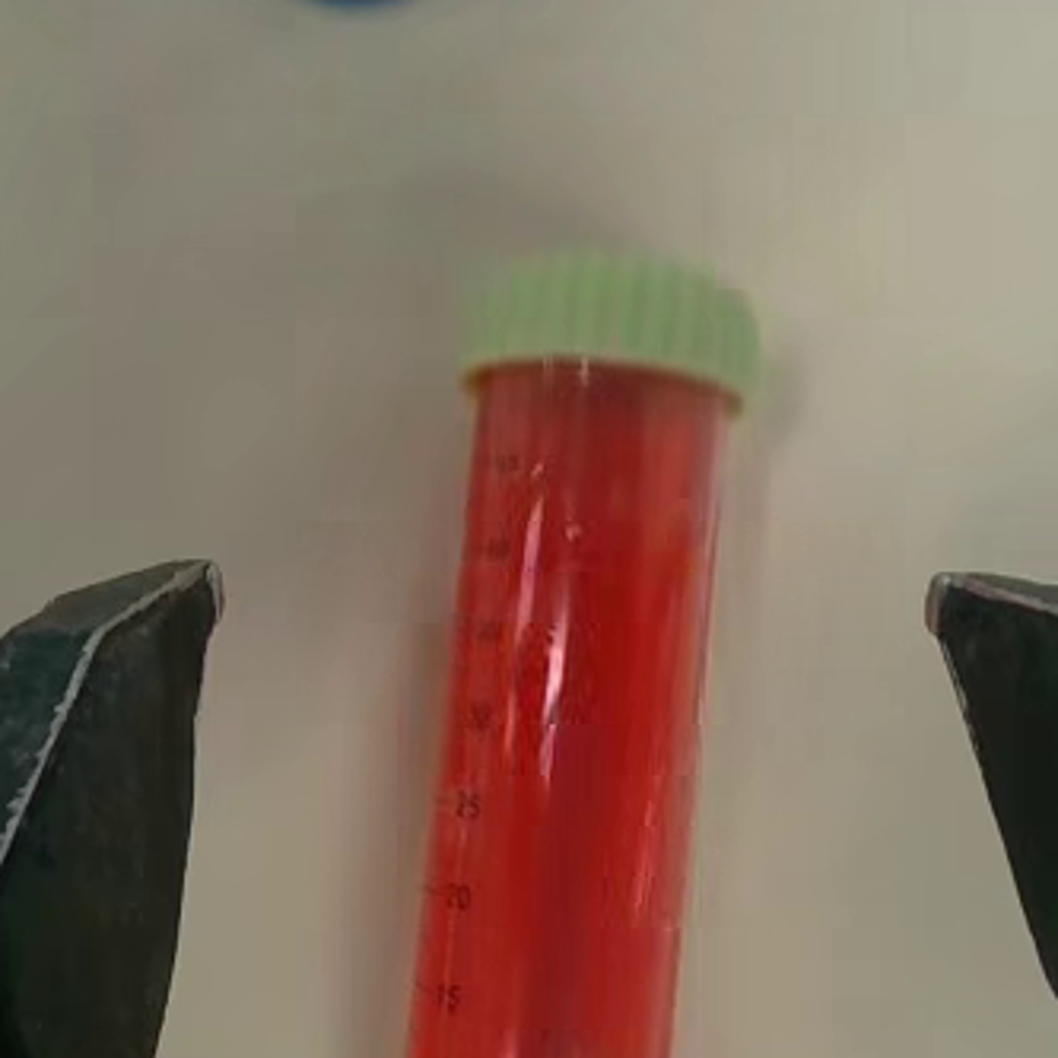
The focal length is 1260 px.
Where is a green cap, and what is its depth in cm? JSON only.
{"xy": [649, 312], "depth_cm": 14.4}
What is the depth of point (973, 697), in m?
0.096
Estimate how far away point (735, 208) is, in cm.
17.1
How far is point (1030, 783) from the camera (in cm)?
8.8
